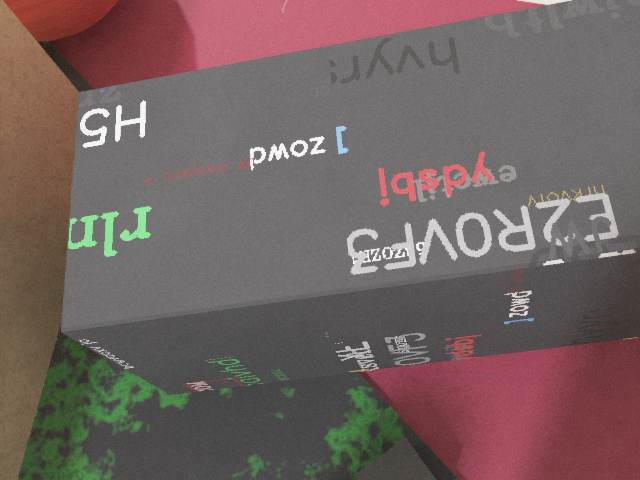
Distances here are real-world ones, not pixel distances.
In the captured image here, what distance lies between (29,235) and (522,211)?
0.524 feet

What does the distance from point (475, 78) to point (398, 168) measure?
3.1cm

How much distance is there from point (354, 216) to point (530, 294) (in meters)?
0.047

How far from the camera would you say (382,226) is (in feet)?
0.572

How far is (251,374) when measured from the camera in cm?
22.9

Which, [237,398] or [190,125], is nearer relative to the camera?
[190,125]

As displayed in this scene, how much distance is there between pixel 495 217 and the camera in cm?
17.0

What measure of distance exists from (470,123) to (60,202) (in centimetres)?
15.1

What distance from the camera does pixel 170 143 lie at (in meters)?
0.196

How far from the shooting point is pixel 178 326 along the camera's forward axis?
183mm

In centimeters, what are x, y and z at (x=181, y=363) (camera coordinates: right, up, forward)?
(-4.0, -3.5, 21.2)

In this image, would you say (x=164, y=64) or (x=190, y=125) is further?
(x=164, y=64)

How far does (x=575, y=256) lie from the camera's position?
0.163 metres

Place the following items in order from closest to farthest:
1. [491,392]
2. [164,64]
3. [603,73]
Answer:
[603,73] < [491,392] < [164,64]

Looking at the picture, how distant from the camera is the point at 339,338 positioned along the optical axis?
202 millimetres

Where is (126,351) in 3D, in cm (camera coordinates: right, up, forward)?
(-5.2, -3.0, 19.8)

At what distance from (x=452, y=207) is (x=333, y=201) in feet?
0.093

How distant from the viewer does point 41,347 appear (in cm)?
25.3

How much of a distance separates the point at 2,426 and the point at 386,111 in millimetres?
156

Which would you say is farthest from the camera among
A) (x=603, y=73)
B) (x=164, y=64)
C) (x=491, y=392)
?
(x=164, y=64)

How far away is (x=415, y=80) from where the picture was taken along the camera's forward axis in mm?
189

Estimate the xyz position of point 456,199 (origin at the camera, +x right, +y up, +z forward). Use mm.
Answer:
(32, 9, 173)
